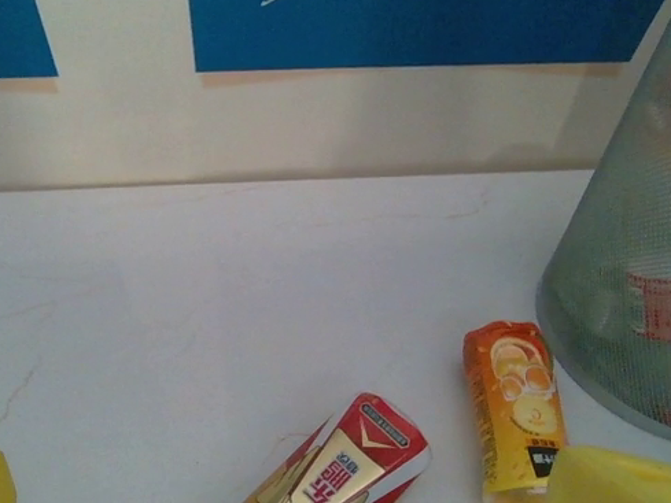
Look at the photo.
to line up with the red-and-gold bottle at pixel 325,495, should the gripper go left or right? Answer in JSON.
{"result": "right"}
Horizontally, relative to the orange bottle at pixel 513,406, is the red-and-gold bottle at pixel 325,495 left or right in the picture? Answer in JSON.
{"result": "left"}
In this photo, which way must the orange bottle at pixel 513,406 travel vertically to reach the red-and-gold bottle at pixel 325,495: up or down? Answer in JSON.
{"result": "down"}
